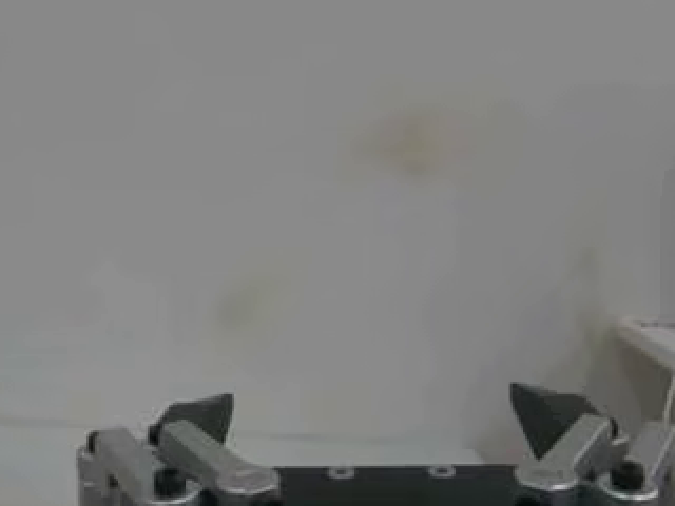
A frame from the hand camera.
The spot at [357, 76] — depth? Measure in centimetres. 67.2cm.
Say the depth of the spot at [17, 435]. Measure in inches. 26.6in.
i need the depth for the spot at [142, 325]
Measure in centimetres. 70.2cm.
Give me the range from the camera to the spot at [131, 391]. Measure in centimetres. 71.3cm.
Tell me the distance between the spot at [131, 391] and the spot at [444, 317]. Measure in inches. 13.0in.
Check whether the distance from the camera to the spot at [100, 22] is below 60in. Yes.
